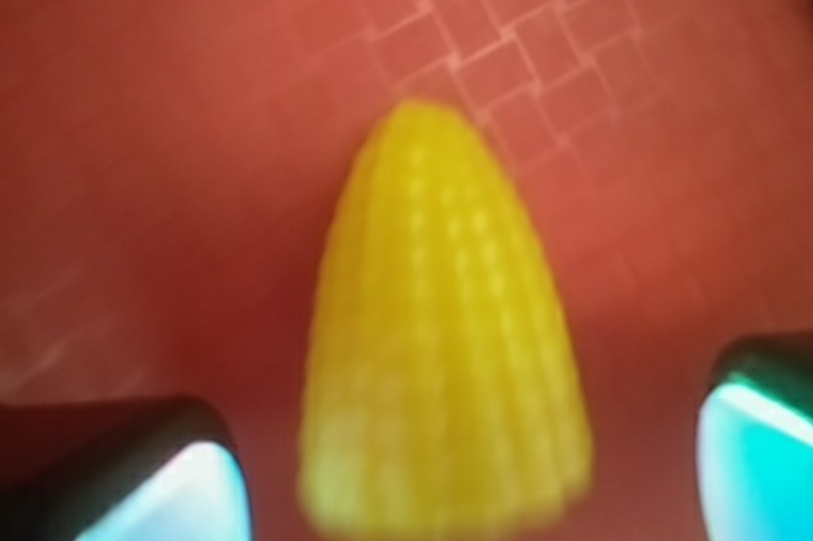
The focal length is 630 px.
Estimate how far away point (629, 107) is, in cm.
8.6
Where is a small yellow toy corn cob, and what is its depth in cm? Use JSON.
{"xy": [445, 355], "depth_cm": 5.8}
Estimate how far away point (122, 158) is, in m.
0.077
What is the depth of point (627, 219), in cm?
8.6
